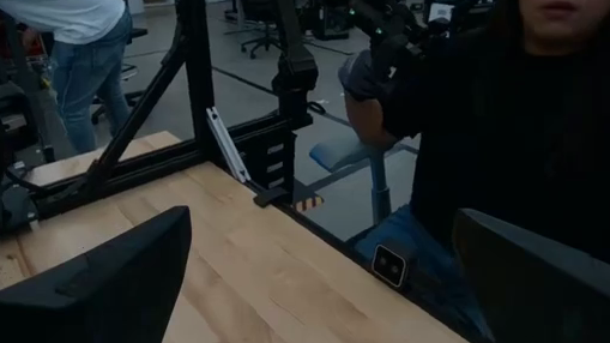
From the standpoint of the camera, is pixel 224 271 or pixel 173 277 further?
pixel 224 271

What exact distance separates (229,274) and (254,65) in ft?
12.33

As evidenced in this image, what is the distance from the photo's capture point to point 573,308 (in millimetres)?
71

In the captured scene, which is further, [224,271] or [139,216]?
[139,216]

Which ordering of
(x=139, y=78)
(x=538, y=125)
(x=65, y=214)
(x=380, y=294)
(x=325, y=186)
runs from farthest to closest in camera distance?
(x=139, y=78) > (x=325, y=186) > (x=65, y=214) > (x=538, y=125) > (x=380, y=294)

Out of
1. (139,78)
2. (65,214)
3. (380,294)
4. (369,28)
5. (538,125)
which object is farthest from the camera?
(139,78)

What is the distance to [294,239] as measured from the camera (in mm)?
568

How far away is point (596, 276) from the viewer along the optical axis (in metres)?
0.07

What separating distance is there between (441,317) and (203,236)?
33.4cm

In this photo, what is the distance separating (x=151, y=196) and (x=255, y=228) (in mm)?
199

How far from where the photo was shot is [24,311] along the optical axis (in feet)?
0.15

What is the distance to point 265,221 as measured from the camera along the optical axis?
0.60m

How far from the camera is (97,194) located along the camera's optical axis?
0.63 meters

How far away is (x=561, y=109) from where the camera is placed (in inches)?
20.93

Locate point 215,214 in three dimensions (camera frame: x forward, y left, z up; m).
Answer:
(0.613, 0.142, -0.067)

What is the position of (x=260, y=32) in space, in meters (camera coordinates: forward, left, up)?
(4.868, 0.565, 1.759)

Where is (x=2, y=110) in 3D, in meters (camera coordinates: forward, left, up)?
(0.277, 0.223, 0.045)

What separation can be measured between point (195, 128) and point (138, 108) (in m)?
0.12

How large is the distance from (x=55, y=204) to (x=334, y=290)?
44.5 cm

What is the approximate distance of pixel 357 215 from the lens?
1.95m

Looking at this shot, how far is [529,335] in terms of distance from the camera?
3.24 inches

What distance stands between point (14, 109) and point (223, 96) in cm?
298.9

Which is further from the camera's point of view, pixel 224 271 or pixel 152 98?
pixel 152 98
